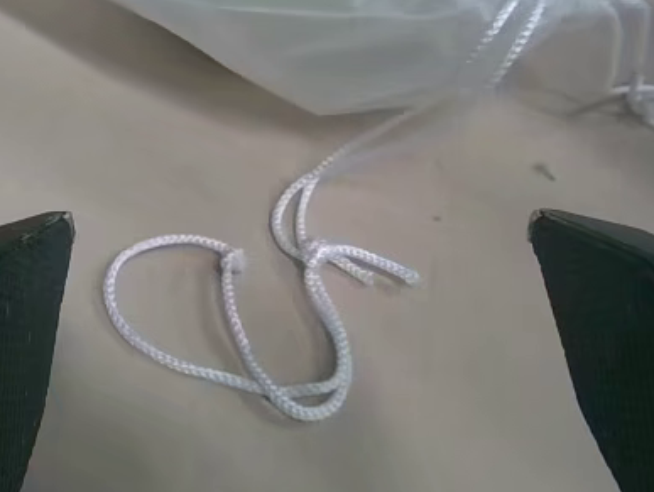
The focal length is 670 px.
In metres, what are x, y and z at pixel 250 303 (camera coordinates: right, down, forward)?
(-0.020, 0.014, 0.171)

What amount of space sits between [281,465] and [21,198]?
0.320 feet

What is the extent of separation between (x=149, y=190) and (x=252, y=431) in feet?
0.249

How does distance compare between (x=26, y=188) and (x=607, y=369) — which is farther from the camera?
(x=26, y=188)

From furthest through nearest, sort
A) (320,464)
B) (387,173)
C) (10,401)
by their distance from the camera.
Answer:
(387,173)
(320,464)
(10,401)

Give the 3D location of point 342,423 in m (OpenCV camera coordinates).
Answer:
(0.003, 0.040, 0.155)

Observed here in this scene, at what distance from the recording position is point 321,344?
0.551ft

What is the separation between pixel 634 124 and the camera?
26.8 centimetres

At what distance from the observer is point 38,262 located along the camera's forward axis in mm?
85

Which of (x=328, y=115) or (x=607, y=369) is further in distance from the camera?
(x=328, y=115)

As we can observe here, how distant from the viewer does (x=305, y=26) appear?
188 millimetres

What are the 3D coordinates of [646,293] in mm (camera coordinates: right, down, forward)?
(34, 5, 78)

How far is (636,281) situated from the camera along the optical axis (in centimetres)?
7.9

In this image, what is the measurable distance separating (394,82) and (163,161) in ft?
0.240

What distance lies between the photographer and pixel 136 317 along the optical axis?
0.159 meters

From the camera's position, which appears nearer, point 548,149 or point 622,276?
point 622,276

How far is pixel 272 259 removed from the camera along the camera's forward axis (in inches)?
7.15

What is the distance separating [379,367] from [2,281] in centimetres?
10.9

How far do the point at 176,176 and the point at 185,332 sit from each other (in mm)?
53

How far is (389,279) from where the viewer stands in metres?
0.187

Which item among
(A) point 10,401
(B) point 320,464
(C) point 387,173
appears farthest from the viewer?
(C) point 387,173

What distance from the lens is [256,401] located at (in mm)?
153

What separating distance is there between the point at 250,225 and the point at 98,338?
5.5cm
